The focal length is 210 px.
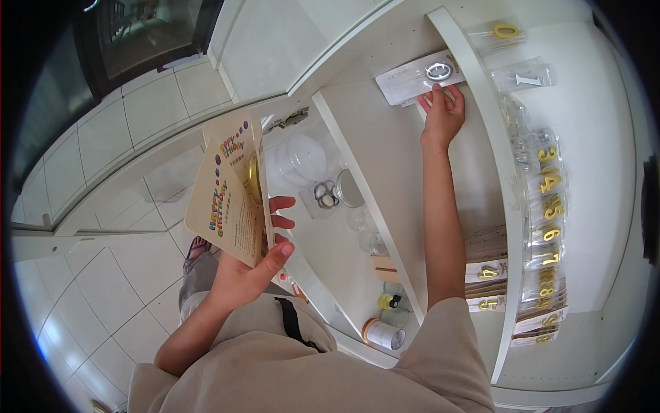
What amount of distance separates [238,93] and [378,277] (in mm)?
1311

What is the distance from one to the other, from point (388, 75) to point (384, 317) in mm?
802

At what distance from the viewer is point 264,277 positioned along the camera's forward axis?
17.3 centimetres

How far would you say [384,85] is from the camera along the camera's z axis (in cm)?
31.5

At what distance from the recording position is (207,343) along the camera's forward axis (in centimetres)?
18.2

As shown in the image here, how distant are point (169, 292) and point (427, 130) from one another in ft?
4.270

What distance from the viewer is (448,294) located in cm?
27.6

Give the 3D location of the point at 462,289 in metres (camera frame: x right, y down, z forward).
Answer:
(0.200, 0.126, 0.275)

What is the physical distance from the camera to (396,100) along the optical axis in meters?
0.329

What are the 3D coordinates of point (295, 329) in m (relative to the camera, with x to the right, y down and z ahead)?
(-0.062, 0.184, 0.285)

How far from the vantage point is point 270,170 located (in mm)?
532

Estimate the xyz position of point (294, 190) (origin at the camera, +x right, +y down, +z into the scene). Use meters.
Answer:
(-0.111, -0.054, 0.573)

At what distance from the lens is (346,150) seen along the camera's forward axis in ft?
0.892

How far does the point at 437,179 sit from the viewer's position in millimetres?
276

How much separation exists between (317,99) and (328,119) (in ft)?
0.103

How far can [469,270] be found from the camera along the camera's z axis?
0.366 meters
